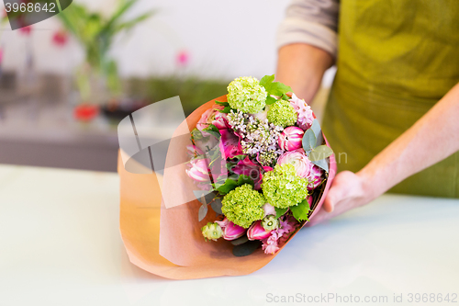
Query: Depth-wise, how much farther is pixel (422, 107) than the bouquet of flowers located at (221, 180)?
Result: about 13 inches
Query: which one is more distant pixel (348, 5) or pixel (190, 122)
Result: pixel (348, 5)
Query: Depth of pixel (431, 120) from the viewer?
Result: about 35 inches
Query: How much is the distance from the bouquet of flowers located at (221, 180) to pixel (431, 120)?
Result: about 16 inches
